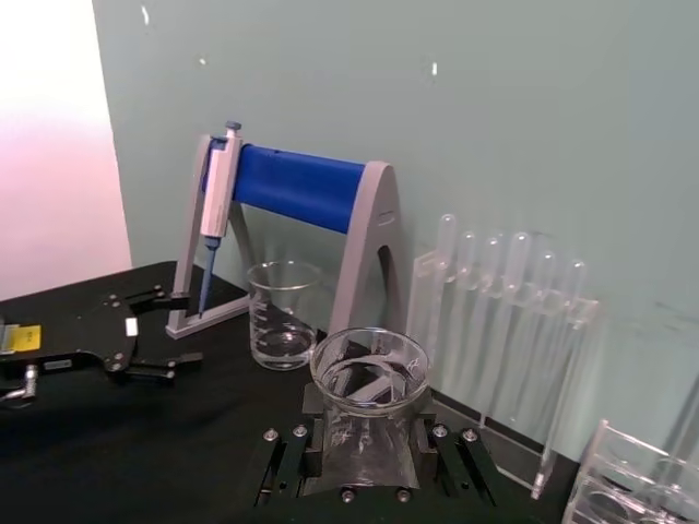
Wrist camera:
At which pixel can you see a pipette, and how far away, in centimetres? x=212, y=213, 50.7 centimetres
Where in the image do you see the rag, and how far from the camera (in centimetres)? I can't spot any rag.
Estimate the distance from the camera to pixel x=377, y=102. 47.8 centimetres
In terms of distance to the camera, which is greater: pixel x=150, y=424 or pixel x=668, y=352? pixel x=150, y=424
